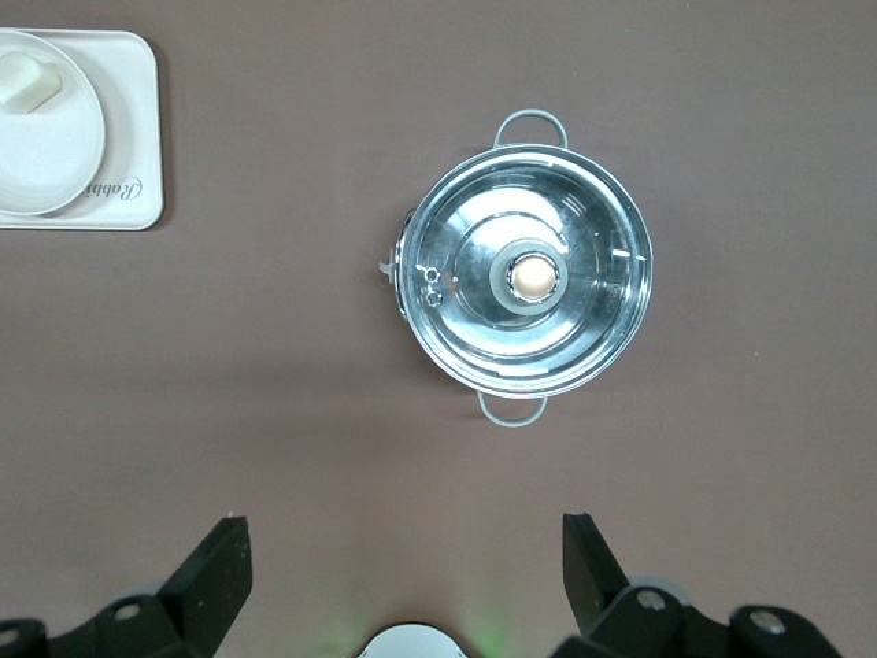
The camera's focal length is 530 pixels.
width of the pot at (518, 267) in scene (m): 0.243
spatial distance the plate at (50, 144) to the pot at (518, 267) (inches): 22.5
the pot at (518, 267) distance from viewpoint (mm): 457
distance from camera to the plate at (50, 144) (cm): 61.4
